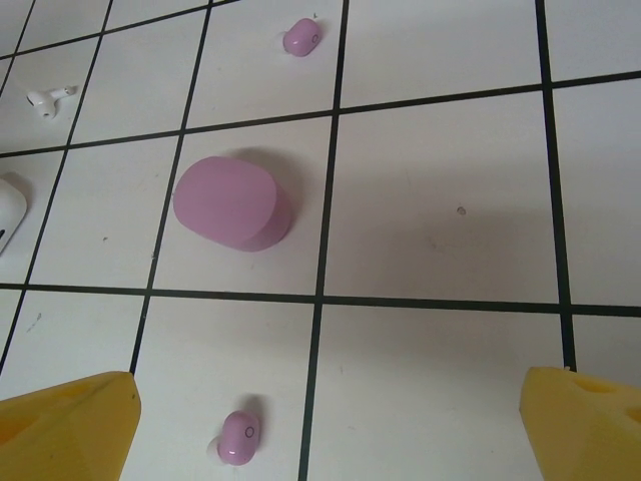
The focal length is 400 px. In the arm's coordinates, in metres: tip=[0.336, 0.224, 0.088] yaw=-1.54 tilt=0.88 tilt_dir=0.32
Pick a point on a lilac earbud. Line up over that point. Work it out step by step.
Lilac earbud: pixel (303, 35)
Going straight down, the gripper lands at: (390, 391)
Error right in the picture ≈ -0.030 m
Error up in the picture ≈ 0.187 m
Picture right, in the arm's axes = (cos(yaw), sin(yaw)) = (cos(-1.54), sin(-1.54)) = (0.031, -1.000)
Picture up, in the arm's axes = (-sin(yaw), cos(yaw)) = (1.000, 0.031)
Move = error right · picture right + error up · picture up = -0.030 · (0.031, -1.000) + 0.187 · (1.000, 0.031) = (0.186, 0.036) m
New position = tip + move = (0.336, 0.224) + (0.186, 0.036) = (0.522, 0.260) m
Distance to move = √(0.186² + 0.036²) = 0.189 m
Already lined up (within 0.02 m)? 0.189 ≥ 0.02, so no
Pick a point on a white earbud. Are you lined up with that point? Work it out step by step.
White earbud: pixel (43, 100)
Going straight down, the gripper lands at: (390, 391)
Error right in the picture ≈ -0.236 m
Error up in the picture ≈ 0.203 m
Picture right, in the arm's axes = (cos(yaw), sin(yaw)) = (cos(-1.54), sin(-1.54)) = (0.031, -1.000)
Picture up, in the arm's axes = (-sin(yaw), cos(yaw)) = (1.000, 0.031)
Move = error right · picture right + error up · picture up = -0.236 · (0.031, -1.000) + 0.203 · (1.000, 0.031) = (0.196, 0.242) m
New position = tip + move = (0.336, 0.224) + (0.196, 0.242) = (0.532, 0.466) m
Distance to move = √(0.196² + 0.242²) = 0.311 m
Lined up (within 0.02 m)? 0.311 ≥ 0.02, so no
